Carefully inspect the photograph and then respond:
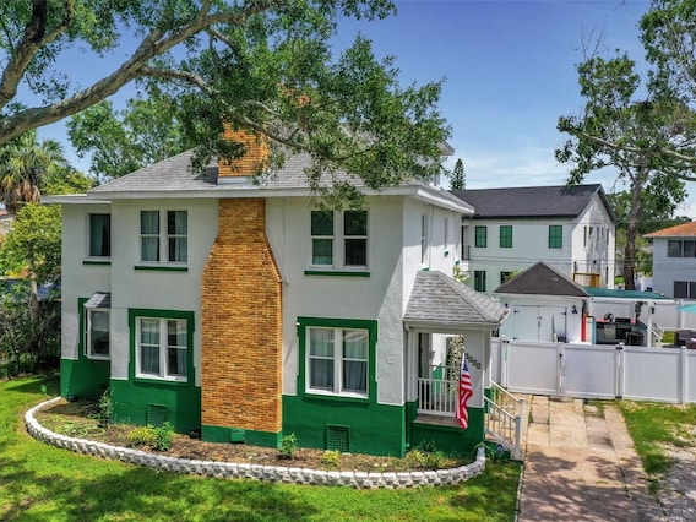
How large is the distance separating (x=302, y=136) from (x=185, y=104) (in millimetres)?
3014

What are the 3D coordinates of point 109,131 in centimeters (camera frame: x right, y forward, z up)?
(-1439, 3180, 780)

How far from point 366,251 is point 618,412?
373 inches

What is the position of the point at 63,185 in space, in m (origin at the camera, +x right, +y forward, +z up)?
(-13.78, 25.45, 3.64)

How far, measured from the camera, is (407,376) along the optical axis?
499 inches

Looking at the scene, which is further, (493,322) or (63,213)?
(63,213)

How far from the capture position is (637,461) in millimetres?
12409

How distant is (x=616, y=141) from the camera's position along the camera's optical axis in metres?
12.9

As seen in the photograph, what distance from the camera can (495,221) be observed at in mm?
38405

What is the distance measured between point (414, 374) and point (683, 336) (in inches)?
627

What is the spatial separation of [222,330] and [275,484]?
393cm

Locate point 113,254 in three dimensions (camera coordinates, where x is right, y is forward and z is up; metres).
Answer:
(-6.44, 14.45, 0.18)

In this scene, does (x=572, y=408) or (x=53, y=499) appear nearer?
(x=53, y=499)

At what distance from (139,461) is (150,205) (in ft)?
21.1

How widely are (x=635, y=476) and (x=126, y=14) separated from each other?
562 inches

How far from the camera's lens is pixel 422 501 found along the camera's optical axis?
10404 mm

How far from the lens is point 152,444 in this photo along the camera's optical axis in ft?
42.1

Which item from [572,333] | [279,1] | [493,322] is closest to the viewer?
[279,1]

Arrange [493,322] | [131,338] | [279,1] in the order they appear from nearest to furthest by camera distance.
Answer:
[279,1] → [493,322] → [131,338]

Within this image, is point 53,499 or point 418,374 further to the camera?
point 418,374

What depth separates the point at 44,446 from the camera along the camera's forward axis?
42.8 feet

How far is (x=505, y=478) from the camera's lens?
1150cm

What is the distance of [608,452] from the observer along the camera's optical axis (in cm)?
1292
